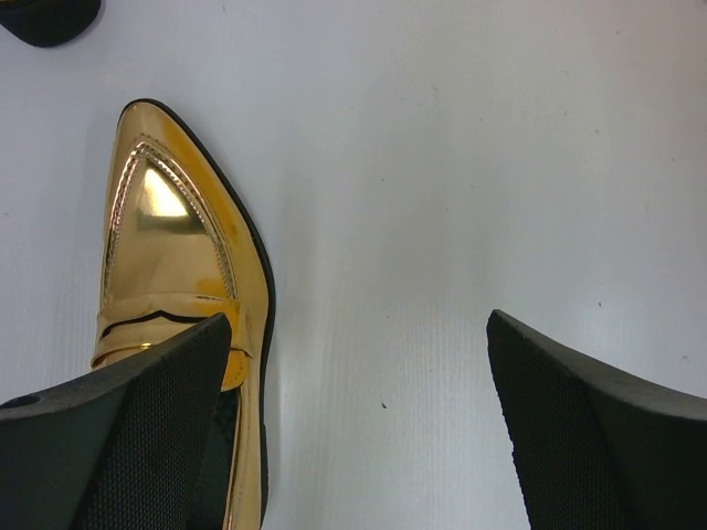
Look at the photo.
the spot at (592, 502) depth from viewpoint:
8.1 cm
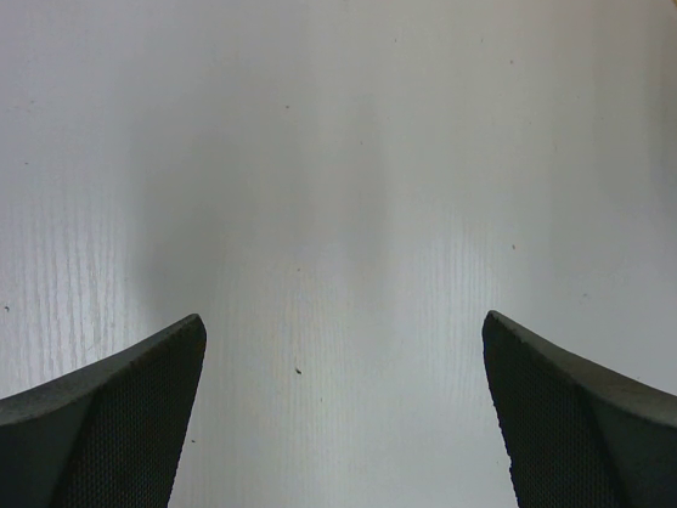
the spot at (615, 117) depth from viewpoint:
39.1 cm
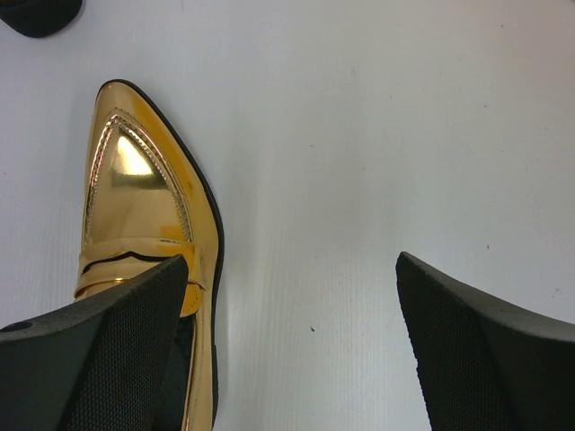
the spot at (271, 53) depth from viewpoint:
31.9 cm
